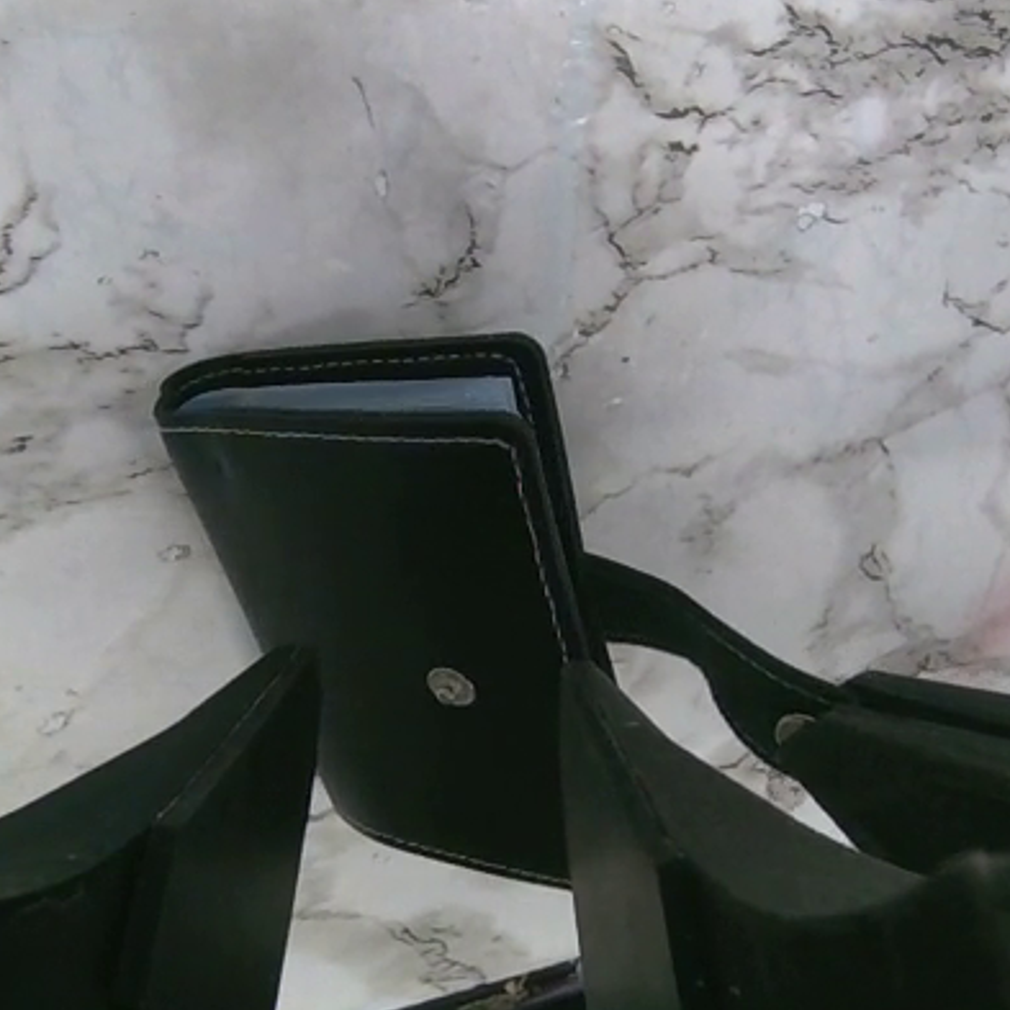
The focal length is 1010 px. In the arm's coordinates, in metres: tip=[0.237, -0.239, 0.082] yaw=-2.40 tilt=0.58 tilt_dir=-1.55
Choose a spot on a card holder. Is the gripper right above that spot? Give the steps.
Card holder: pixel (381, 492)
Spot straight below the gripper: (373, 606)
Error right in the image ≈ 0.001 m
Error up in the image ≈ 0.022 m
Image right, in the arm's axes = (cos(yaw), sin(yaw)) = (cos(-2.40), sin(-2.40)) = (-0.737, -0.675)
Image up, in the arm's axes = (-sin(yaw), cos(yaw)) = (0.675, -0.737)
Move = error right × image right + error up × image up = 0.001 × (-0.737, -0.675) + 0.022 × (0.675, -0.737) = (0.014, -0.017) m
Goal = tip + move = (0.237, -0.239) + (0.014, -0.017) = (0.251, -0.256) m
Length of the move = √(0.014² + (-0.017)²) = 0.022 m
Lined up (within 0.02 m)? 0.022 ≥ 0.02, so no
